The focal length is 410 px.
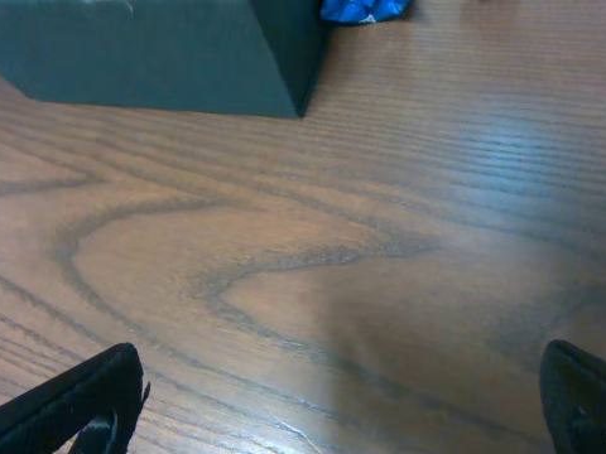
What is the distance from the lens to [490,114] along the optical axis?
8.00 inches

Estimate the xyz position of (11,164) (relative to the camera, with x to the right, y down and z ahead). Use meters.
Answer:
(-0.187, -0.040, 0.277)

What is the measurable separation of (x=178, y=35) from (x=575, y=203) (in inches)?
7.72

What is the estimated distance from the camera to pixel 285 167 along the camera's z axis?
22.1 centimetres

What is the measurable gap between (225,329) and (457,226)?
0.383ft

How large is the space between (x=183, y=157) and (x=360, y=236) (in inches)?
4.60

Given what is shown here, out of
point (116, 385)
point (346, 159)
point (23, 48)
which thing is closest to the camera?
point (116, 385)

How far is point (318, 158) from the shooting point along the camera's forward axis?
218 mm

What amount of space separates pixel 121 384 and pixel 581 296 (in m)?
0.17

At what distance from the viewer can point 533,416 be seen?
0.475 feet

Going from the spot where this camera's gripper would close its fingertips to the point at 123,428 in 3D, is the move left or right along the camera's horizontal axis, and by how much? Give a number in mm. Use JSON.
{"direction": "left", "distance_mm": 47}

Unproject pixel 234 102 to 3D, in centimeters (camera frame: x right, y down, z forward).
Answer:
(-3.8, -7.0, 23.2)

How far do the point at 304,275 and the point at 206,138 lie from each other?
108mm

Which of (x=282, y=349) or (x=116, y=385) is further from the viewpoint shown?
(x=282, y=349)

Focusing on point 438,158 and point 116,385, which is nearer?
point 116,385

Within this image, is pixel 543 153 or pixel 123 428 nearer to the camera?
pixel 123 428

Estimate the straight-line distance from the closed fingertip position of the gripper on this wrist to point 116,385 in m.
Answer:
0.05

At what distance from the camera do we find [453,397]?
0.15 m

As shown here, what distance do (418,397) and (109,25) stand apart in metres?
0.22

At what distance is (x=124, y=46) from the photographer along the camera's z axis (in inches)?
8.28

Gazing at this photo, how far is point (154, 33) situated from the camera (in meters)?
0.20

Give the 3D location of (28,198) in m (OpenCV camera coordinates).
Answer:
(-0.166, -0.017, 0.260)

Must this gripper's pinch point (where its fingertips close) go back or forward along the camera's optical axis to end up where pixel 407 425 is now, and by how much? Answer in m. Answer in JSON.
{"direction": "forward", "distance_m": 0.060}

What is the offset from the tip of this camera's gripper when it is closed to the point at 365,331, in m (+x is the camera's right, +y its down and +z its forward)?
(0.020, 0.010, 0.079)

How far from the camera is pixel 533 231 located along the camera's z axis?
0.567 ft

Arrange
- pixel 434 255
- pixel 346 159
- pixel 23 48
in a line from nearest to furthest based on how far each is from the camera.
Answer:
pixel 434 255, pixel 346 159, pixel 23 48

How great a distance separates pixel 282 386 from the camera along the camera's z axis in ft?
0.57
